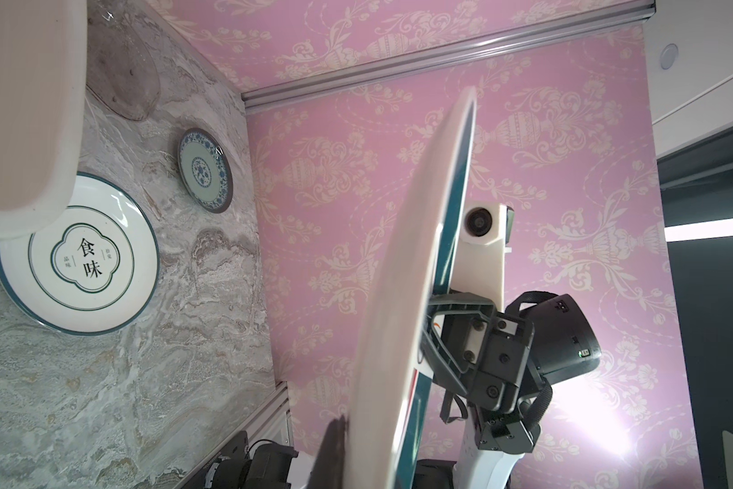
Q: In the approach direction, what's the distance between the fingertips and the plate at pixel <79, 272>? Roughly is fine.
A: 0.26 m.
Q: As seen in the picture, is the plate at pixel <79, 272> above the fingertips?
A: Yes.
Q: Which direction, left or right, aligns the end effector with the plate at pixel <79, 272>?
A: Left.
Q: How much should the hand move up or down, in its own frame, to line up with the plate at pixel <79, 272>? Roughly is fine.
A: Down 0.08 m.
